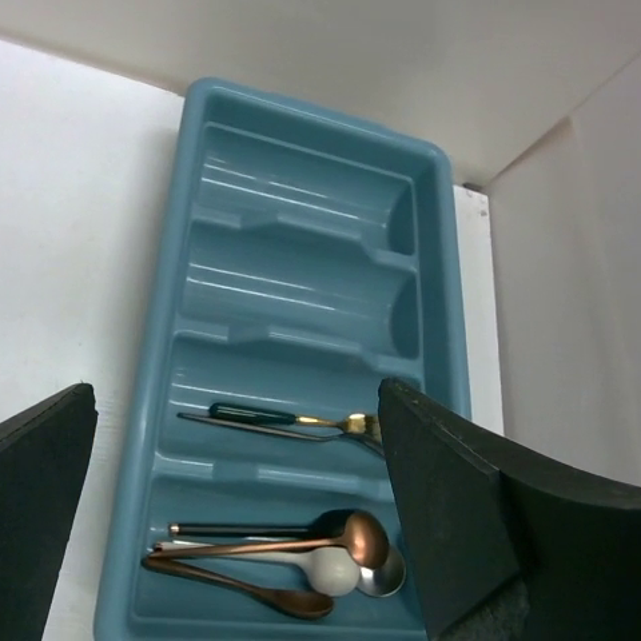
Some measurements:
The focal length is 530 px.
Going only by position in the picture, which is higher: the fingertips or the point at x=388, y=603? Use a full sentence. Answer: The fingertips are higher in the picture.
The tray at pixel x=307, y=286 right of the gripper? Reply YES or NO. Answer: YES
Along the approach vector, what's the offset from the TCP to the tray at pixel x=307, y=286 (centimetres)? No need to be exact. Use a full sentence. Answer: The along-axis distance from the fingertips to the tray at pixel x=307, y=286 works out to 31 cm.
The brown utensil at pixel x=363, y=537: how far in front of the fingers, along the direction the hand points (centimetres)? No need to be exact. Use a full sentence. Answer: Measured along the approach axis, the fingertips are short of the brown utensil at pixel x=363, y=537 by 7 cm.
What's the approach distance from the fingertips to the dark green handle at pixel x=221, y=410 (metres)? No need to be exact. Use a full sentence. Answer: The approach-axis offset between the TCP and the dark green handle at pixel x=221, y=410 is 0.17 m.
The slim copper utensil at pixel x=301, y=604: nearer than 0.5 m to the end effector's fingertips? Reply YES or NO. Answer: YES
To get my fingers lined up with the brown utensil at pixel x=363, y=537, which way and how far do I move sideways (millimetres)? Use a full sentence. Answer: Compared with the fingertips, the brown utensil at pixel x=363, y=537 sits off to the side by 100 mm to the right.
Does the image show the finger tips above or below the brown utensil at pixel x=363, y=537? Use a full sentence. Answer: The finger tips appear above the brown utensil at pixel x=363, y=537 in the image.
